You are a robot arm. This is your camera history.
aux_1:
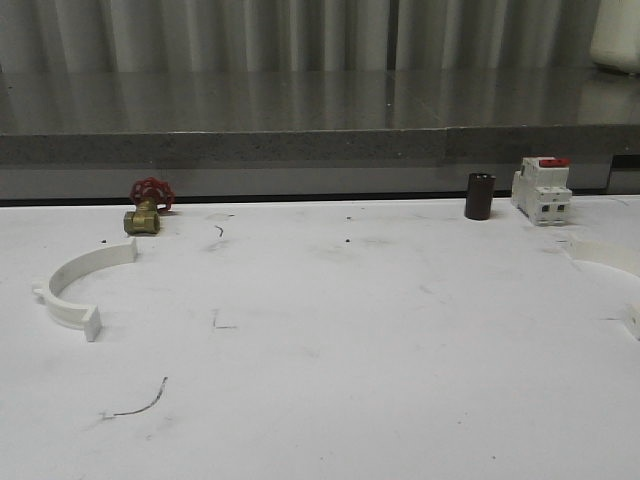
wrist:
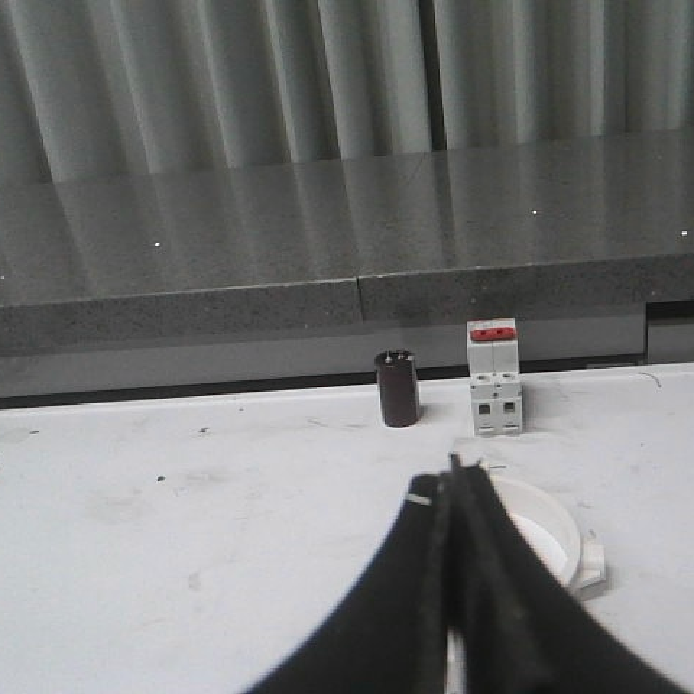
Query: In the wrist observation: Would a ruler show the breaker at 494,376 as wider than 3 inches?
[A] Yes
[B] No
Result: B
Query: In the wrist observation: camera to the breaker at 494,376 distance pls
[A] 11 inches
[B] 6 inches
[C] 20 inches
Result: C
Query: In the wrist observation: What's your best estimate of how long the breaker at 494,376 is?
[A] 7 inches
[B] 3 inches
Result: B
